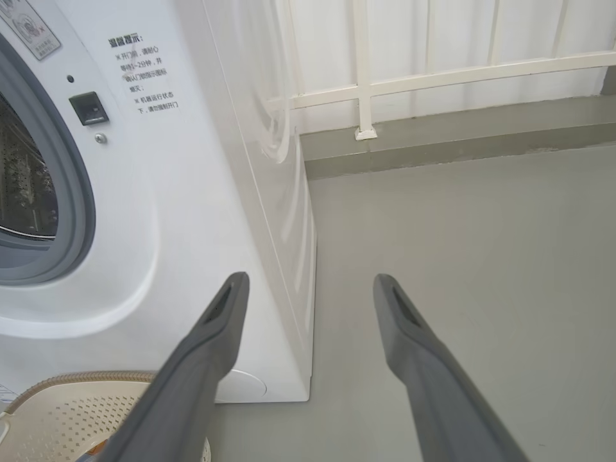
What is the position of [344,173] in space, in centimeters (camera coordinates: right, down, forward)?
(11.5, -18.4, 103.0)

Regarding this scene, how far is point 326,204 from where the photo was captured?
3.028ft

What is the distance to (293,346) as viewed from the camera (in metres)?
0.39

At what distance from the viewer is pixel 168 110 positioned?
20.7 centimetres

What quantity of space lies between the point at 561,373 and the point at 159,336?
55.5 cm

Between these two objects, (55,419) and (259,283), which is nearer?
(259,283)

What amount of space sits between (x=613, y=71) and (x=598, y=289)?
893mm

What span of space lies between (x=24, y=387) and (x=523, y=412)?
75.4 cm

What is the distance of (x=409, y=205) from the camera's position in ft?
2.79

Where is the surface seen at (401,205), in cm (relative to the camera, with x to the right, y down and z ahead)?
(24.9, -6.8, 85.8)

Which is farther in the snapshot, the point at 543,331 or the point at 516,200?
the point at 516,200

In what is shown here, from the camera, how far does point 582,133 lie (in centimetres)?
90.9

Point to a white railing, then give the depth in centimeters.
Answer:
[362,71], 91.5 centimeters

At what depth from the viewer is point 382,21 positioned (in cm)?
88.8

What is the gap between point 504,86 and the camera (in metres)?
1.06

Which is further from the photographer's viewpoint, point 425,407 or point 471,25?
point 471,25

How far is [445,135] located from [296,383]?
2.849 feet

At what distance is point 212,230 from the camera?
0.27m
